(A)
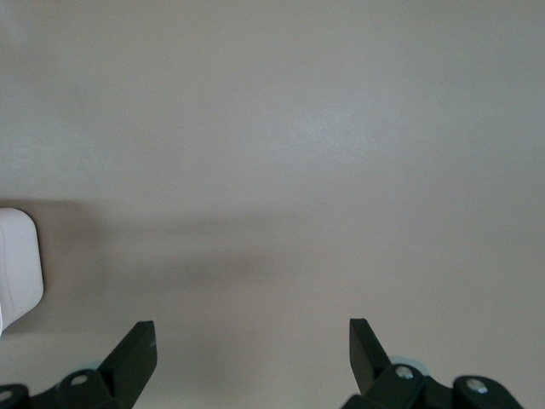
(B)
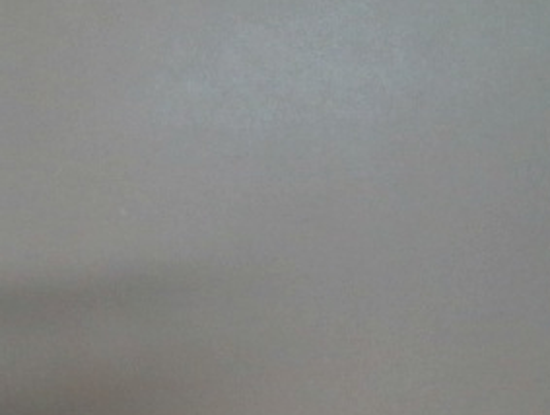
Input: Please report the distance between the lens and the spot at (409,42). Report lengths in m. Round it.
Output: approx. 0.60 m
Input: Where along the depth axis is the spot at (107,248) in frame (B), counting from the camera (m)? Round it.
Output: approx. 0.58 m
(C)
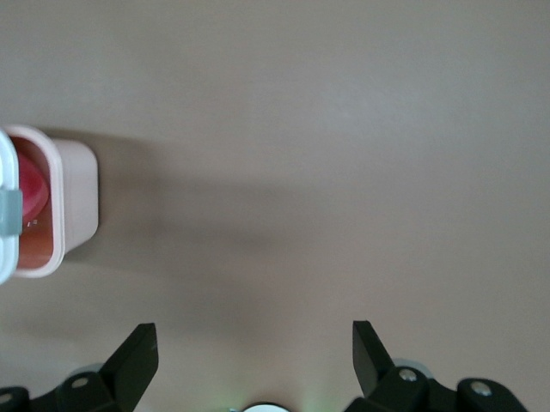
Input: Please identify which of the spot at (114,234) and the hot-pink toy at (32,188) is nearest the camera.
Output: the hot-pink toy at (32,188)
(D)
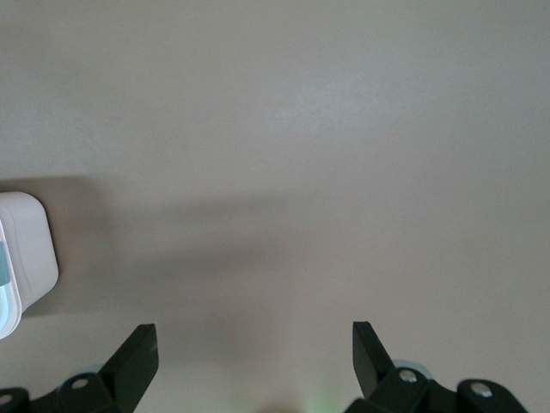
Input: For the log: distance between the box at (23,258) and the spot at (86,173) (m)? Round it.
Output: approx. 0.17 m
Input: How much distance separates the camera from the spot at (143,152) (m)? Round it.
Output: approx. 0.59 m
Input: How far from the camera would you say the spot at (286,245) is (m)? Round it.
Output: approx. 0.62 m
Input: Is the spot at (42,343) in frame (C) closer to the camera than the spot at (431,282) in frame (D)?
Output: no
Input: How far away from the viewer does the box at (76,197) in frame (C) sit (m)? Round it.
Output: approx. 0.55 m
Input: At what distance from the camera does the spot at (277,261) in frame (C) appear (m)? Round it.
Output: approx. 0.63 m
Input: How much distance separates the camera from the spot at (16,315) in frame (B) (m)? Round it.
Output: approx. 0.58 m
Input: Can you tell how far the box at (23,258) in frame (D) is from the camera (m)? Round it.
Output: approx. 0.52 m
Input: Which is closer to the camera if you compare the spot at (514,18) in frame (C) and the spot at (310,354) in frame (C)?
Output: the spot at (514,18) in frame (C)
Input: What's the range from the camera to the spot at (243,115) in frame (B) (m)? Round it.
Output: approx. 0.59 m
